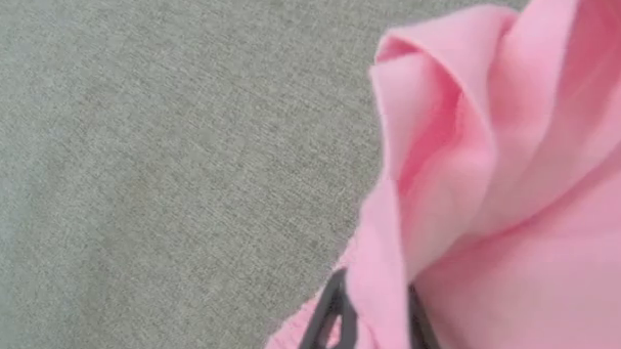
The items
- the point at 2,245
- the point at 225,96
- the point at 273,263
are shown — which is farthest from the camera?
the point at 2,245

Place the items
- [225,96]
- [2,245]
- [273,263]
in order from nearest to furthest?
[273,263] < [225,96] < [2,245]

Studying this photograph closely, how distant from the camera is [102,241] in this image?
204mm

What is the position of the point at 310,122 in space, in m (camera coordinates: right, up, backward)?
(0.000, 0.017, -0.173)

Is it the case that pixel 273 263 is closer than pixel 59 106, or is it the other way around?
pixel 273 263

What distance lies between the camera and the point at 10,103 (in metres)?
0.272

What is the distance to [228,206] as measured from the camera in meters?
0.178

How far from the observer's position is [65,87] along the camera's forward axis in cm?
24.9

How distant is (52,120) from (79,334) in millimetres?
102

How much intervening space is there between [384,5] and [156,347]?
142mm

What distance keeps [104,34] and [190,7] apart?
0.165ft

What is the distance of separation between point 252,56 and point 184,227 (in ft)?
0.223

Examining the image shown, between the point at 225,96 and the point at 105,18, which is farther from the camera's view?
the point at 105,18

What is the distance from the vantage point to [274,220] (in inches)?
6.60

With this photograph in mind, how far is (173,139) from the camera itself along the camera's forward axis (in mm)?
201

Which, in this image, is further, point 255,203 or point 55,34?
point 55,34

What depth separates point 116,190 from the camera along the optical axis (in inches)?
8.18

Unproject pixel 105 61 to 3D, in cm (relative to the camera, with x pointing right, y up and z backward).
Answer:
(-9.0, 4.9, -23.9)

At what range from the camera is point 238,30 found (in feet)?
0.675

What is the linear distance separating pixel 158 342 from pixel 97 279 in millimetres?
41

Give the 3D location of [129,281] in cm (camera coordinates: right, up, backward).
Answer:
(-6.6, -4.0, -19.1)

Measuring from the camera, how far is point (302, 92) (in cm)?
18.0
